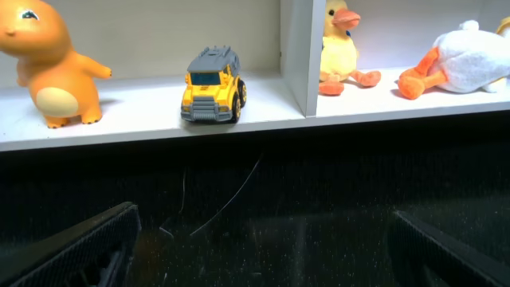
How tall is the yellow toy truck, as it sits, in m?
Roughly 0.07 m
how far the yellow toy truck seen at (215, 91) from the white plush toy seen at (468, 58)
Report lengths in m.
Roughly 0.30 m
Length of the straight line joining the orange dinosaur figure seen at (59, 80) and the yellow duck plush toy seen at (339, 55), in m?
Roughly 0.34 m
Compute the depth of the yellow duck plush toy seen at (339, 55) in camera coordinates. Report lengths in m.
Roughly 0.35 m
